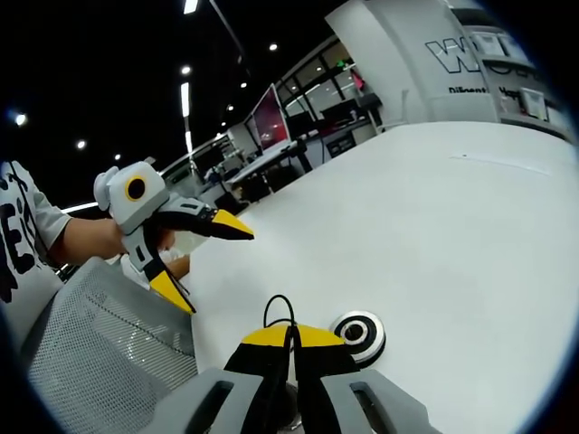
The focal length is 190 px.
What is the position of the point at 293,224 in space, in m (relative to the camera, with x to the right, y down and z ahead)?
(0.003, -0.011, 0.343)

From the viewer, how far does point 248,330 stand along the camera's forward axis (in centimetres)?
17.9

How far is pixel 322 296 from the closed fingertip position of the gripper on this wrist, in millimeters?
60

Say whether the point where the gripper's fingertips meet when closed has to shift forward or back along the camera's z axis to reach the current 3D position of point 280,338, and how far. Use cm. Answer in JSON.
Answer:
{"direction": "back", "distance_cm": 4.3}

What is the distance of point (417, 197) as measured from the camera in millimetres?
238

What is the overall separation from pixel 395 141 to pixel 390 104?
5.464 ft

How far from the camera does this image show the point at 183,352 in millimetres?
210

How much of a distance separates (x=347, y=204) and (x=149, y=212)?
298mm

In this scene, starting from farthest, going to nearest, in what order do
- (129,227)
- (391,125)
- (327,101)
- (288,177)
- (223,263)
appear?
1. (327,101)
2. (288,177)
3. (391,125)
4. (223,263)
5. (129,227)

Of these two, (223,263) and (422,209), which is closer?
(422,209)

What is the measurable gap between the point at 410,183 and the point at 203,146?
200.78 inches

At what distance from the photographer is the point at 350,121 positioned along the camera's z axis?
7.101ft

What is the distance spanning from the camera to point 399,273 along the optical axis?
0.513 ft

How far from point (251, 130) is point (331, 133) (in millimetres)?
3392

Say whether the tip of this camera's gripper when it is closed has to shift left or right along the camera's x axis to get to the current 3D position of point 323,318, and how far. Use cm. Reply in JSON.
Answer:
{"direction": "right", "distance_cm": 2.4}

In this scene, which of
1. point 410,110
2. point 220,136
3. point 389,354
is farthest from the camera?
point 220,136

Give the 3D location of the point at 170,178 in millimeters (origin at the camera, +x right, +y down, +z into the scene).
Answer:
(-3135, -1359, 4116)

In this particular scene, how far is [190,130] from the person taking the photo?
137.68 inches

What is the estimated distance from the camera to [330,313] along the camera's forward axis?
15.8cm

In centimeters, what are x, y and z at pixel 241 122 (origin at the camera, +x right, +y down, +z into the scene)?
(-135.4, -290.9, 441.6)

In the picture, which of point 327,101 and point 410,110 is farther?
point 327,101

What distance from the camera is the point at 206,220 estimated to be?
18.7 centimetres

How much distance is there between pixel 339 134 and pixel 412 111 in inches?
34.66

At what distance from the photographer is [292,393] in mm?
91

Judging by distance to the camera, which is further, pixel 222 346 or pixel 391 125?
pixel 391 125

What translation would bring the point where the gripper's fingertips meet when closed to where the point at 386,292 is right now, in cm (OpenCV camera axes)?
(7.9, -0.8, 2.1)

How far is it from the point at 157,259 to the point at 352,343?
177 millimetres
